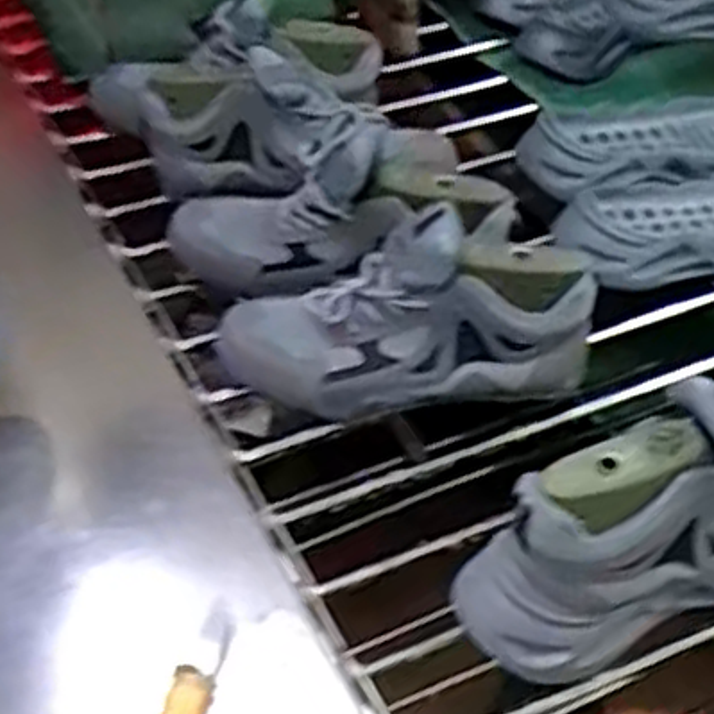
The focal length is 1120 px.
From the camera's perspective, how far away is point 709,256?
101.7cm

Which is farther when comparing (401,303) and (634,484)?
(401,303)

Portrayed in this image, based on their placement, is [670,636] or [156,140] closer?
[670,636]

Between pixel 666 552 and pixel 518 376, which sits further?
pixel 518 376

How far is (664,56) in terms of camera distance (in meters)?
1.331

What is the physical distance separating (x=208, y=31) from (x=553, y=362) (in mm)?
537

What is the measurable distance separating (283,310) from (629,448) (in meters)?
0.332

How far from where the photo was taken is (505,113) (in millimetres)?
1295

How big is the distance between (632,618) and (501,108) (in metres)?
0.758

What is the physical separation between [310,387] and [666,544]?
1.058ft

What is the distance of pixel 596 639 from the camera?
0.688m

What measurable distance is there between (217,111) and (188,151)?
0.167ft

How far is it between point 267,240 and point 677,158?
1.473 ft

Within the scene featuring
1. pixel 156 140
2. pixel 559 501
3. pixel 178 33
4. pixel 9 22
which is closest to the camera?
pixel 559 501

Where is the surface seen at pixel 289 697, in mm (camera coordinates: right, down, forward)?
(-40, 202, 657)

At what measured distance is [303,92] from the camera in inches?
41.45

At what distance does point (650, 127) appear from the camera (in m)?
1.183

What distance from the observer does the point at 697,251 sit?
1.018 m

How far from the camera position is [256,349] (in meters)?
0.885

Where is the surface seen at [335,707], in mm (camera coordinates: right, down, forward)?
(-13, 207, 650)

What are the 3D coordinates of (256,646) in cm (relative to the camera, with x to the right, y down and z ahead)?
(-6.2, 18.0, 69.0)

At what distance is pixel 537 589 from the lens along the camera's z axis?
678 mm

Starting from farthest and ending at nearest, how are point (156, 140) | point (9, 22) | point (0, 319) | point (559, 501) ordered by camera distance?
point (9, 22) > point (156, 140) > point (0, 319) > point (559, 501)
